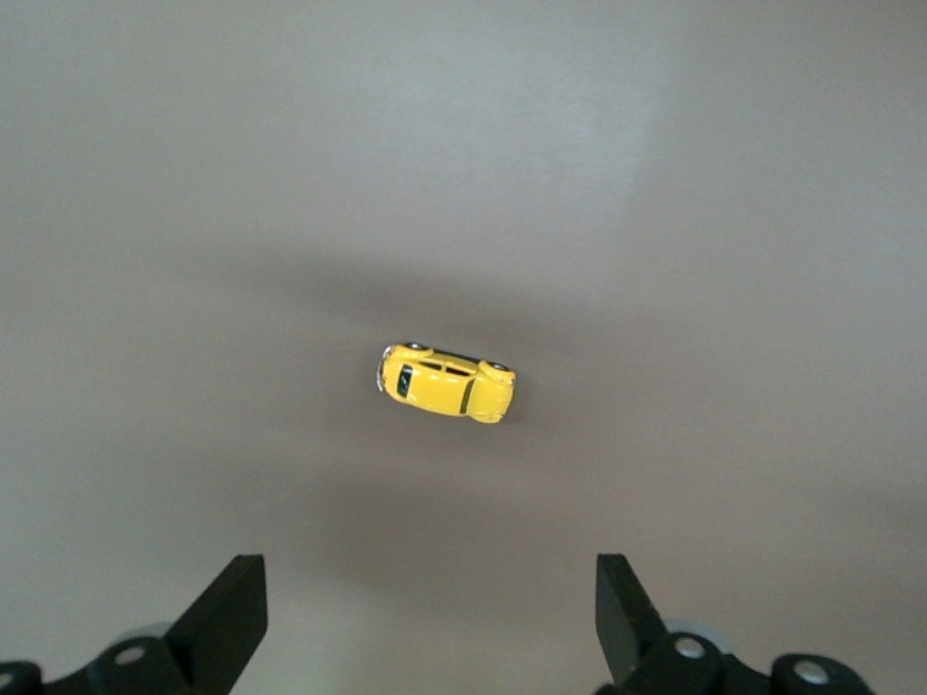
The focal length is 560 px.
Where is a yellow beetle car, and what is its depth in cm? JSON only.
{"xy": [432, 380], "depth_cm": 43.0}
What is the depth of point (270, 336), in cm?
45.6
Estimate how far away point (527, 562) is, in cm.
51.4
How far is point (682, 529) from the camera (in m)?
0.502
